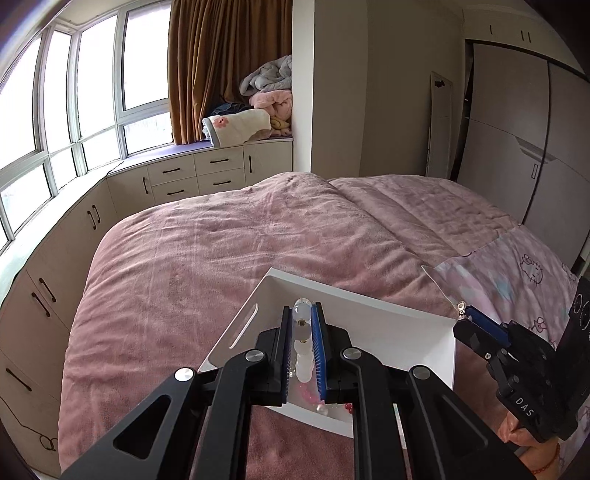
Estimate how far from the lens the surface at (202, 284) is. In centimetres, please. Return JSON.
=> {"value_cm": 42.9}
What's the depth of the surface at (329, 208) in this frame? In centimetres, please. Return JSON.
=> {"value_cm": 58.7}
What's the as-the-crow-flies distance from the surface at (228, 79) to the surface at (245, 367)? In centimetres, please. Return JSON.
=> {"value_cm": 206.4}
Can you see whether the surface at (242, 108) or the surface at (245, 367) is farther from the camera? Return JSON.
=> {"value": "surface at (242, 108)"}
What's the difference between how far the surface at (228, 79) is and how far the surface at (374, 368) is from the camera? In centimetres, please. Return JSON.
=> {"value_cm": 132.4}
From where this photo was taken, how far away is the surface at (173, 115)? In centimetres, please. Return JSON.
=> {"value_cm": 144.5}
